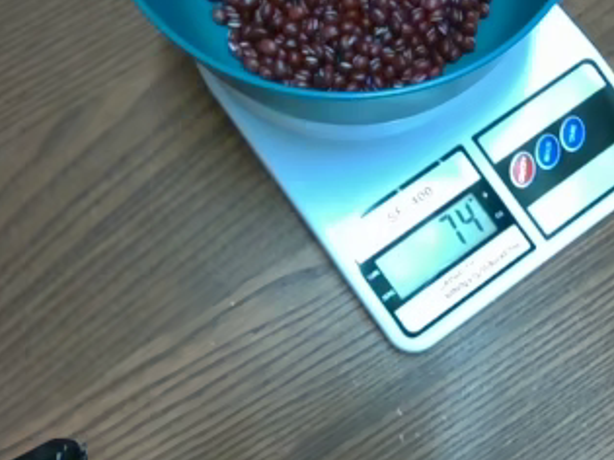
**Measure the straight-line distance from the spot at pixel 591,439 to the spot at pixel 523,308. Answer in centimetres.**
6.3

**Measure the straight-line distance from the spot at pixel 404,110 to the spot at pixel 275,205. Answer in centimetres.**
9.8

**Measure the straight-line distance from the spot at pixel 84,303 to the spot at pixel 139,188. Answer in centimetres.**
5.7

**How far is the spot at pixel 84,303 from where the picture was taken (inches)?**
11.7

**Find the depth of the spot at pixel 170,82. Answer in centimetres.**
31.8

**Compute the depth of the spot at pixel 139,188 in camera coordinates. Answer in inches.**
12.1

